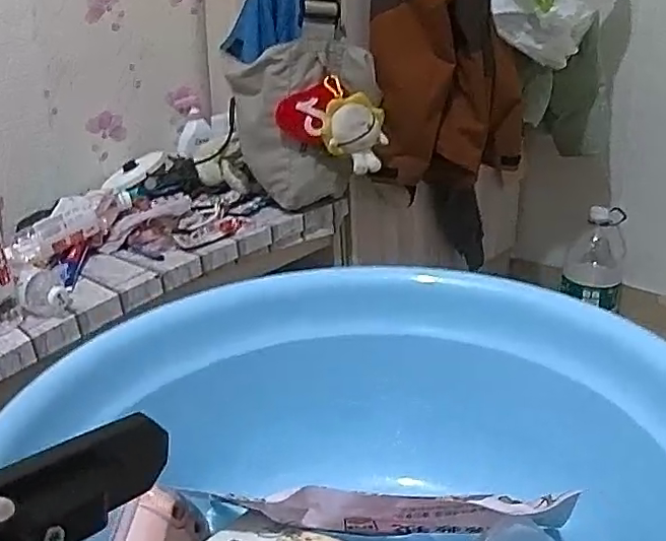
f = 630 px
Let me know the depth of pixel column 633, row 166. approx. 146.5 centimeters
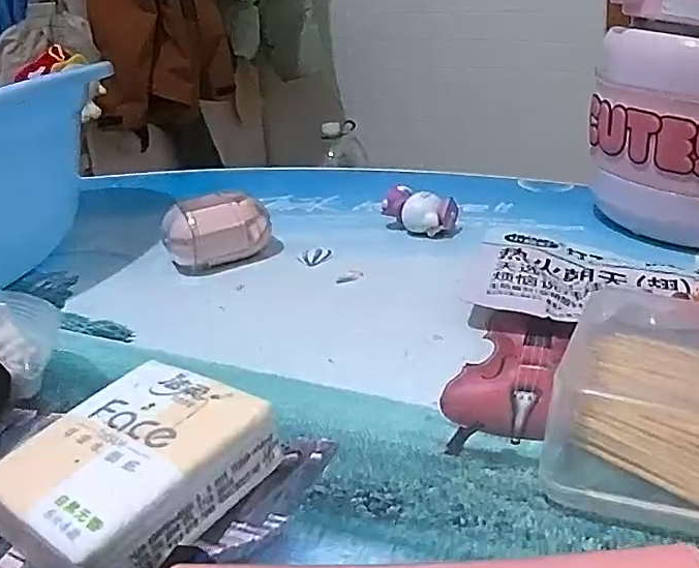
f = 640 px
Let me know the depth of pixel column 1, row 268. approx. 27.5 centimeters
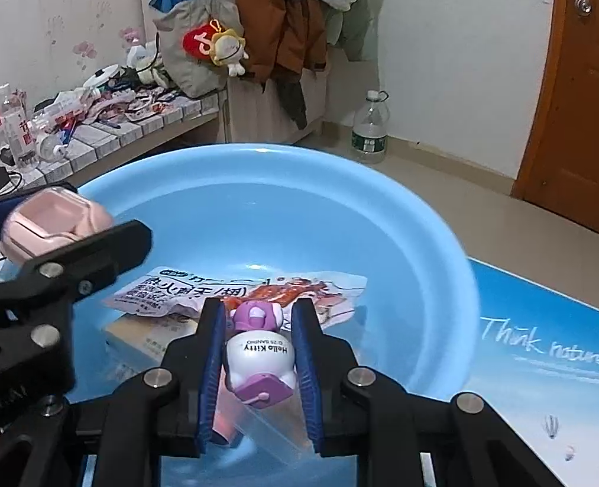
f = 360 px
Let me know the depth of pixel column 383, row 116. approx. 152.7 centimeters
